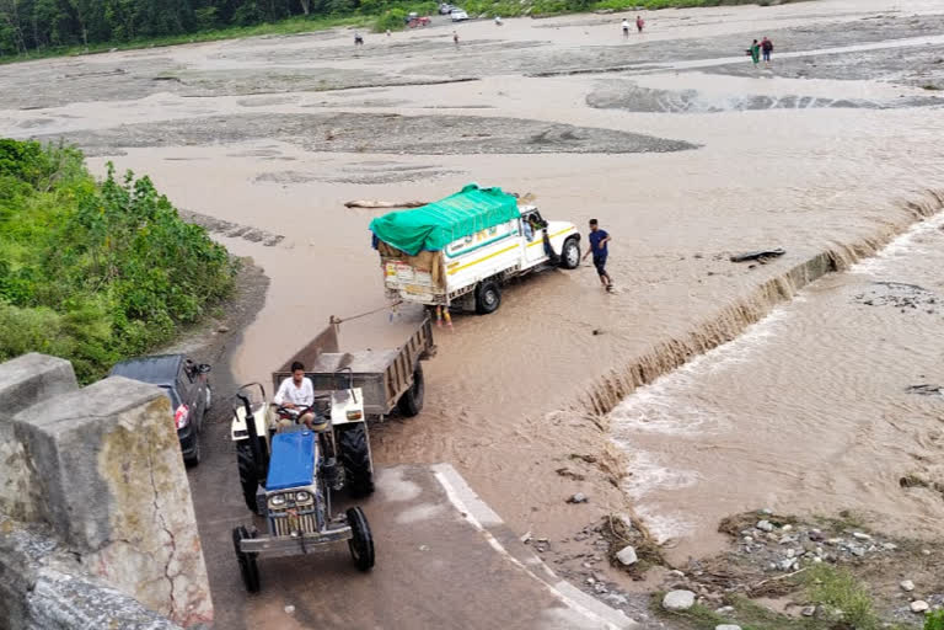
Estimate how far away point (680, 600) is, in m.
10.71
